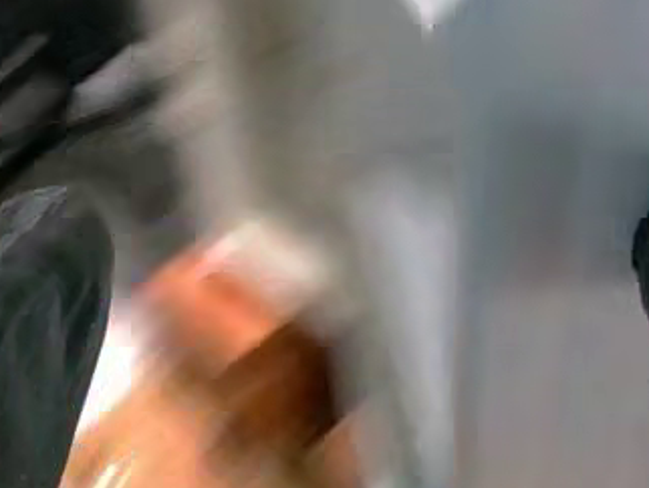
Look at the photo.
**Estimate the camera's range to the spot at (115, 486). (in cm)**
approximately 100.7cm

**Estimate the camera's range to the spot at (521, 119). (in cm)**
approximately 10.0cm

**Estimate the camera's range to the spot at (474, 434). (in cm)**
approximately 14.2cm

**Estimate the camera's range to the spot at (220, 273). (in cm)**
approximately 97.1cm

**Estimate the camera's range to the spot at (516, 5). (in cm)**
approximately 9.2cm

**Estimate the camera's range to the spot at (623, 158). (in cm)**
approximately 9.6cm

